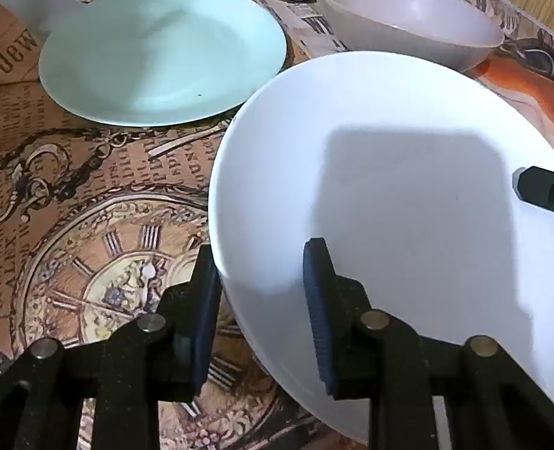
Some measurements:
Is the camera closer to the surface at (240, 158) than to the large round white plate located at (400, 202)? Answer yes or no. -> yes
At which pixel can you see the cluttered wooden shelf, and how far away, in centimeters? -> I can't tell, because I don't see any cluttered wooden shelf.
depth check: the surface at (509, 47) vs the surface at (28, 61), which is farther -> the surface at (509, 47)
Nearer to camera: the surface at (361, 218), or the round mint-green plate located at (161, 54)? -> the surface at (361, 218)
